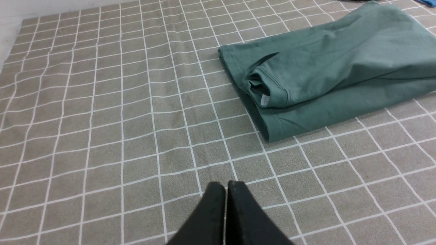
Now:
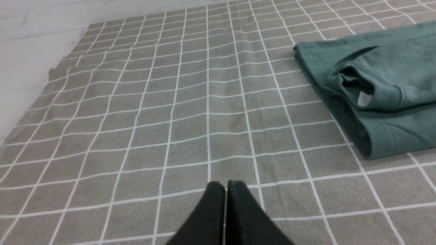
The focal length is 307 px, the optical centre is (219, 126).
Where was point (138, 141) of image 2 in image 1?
[96, 141]
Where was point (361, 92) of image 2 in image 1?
[263, 94]
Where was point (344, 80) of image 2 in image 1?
[252, 85]
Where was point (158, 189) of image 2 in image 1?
[120, 179]
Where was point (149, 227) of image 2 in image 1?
[117, 208]
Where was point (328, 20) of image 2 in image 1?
[246, 20]
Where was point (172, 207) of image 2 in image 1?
[132, 191]
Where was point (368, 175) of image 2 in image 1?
[267, 154]
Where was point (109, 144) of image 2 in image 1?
[71, 145]
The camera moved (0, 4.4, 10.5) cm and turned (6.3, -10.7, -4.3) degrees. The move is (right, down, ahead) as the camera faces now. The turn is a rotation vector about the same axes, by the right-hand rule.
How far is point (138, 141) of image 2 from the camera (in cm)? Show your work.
Same point in image 1: (96, 141)
Lens distortion: small
Corrected for the turn = (96, 141) rotated by (-6.3, 10.7, 4.3) degrees = (156, 167)
Parallax in y = 167 − 141 = 26 px
Pixels from centre = 167 − 126 = 41 px
Depth = (focal length × move down − pixels from centre × move ahead) / parallax = (307 × 4.4 − 41 × 10.5) / 26 = (1350.8 − 430.5) / 26 = 920.3 / 26 = 35.4 cm
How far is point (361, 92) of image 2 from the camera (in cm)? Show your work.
Same point in image 1: (263, 94)
Lens distortion: small
Corrected for the turn = (263, 94) rotated by (-6.3, 10.7, 4.3) degrees = (325, 133)
Parallax in y = 133 − 92 = 41 px
Pixels from centre = 133 − 126 = 7 px
Depth = (focal length × move down − pixels from centre × move ahead) / parallax = (307 × 4.4 − 7 × 10.5) / 41 = (1350.8 − 73.5) / 41 = 1277.3 / 41 = 31.2 cm
